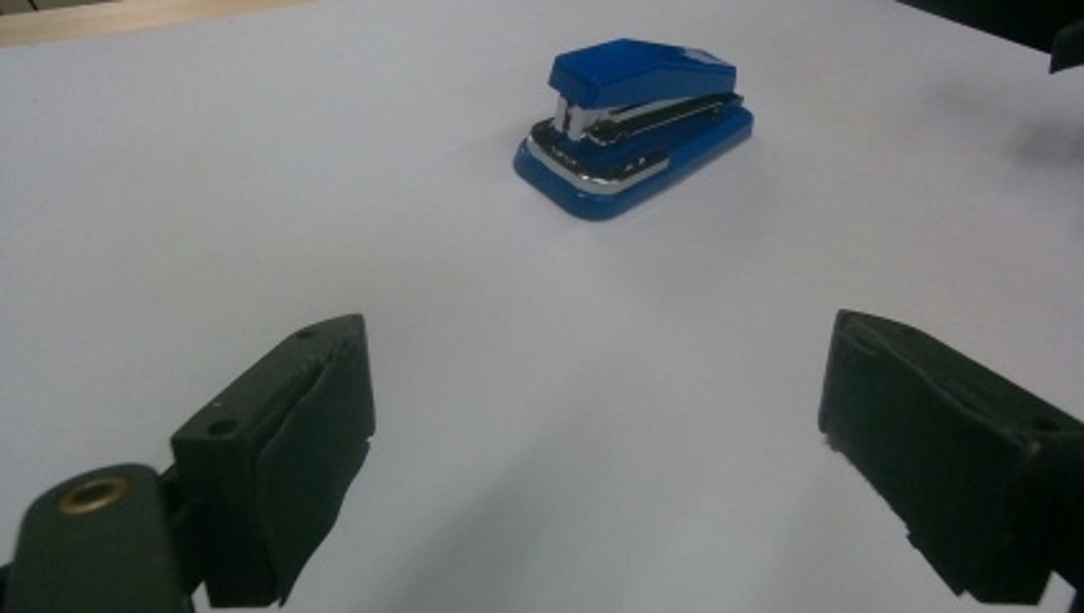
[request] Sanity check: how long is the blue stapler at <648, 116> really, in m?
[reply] 0.107
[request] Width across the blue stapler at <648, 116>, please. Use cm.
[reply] 7.0
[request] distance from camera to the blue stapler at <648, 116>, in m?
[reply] 0.251
